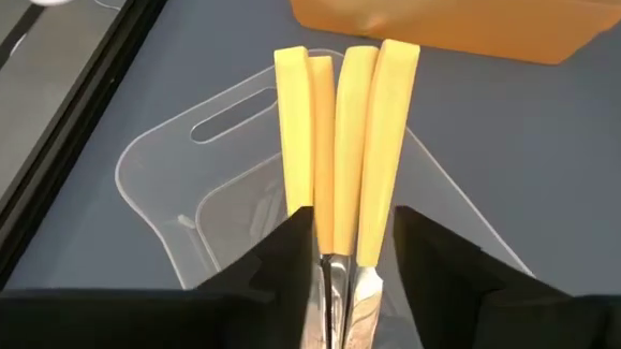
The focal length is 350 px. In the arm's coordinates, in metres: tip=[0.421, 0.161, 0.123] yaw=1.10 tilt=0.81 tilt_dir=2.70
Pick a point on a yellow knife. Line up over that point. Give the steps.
Yellow knife: pixel (355, 166)
Going straight down, the gripper lands at: (342, 277)
Error right in the image ~ 0.006 m
Error up in the image ~ 0.042 m
Image right, in the arm's axes = (cos(yaw), sin(yaw)) = (cos(1.10), sin(1.10)) = (0.454, 0.891)
Image up, in the arm's axes = (-sin(yaw), cos(yaw)) = (-0.891, 0.454)
Move = error right * image right + error up * image up = 0.006 * (0.454, 0.891) + 0.042 * (-0.891, 0.454) = (-0.035, 0.024) m
Goal = tip + move = (0.421, 0.161) + (-0.035, 0.024) = (0.386, 0.185) m
Distance to move = sqrt((-0.035)**2 + 0.024**2) = 0.042 m
Lined up already (within 0.02 m)? 0.042 >= 0.02, so no
